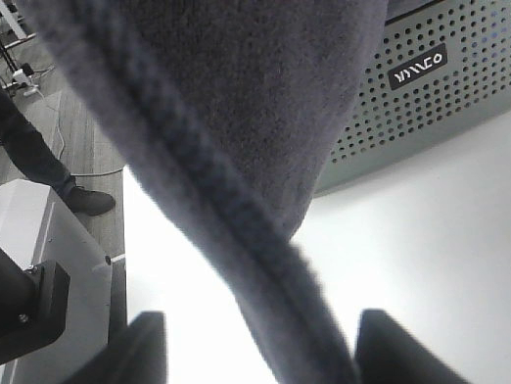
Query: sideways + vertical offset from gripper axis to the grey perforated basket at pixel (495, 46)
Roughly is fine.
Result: right by 23 centimetres and up by 6 centimetres
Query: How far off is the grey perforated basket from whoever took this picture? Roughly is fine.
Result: 46 centimetres
